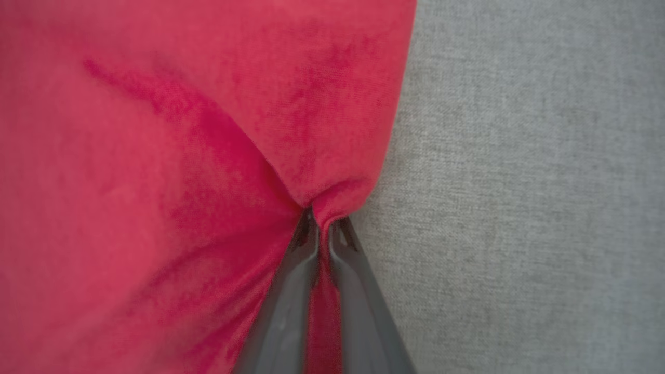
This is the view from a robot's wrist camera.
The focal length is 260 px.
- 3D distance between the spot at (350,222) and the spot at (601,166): 9.5 cm
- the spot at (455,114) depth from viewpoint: 9.3 cm
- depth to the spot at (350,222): 9.4 cm
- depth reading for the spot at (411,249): 9.4 cm
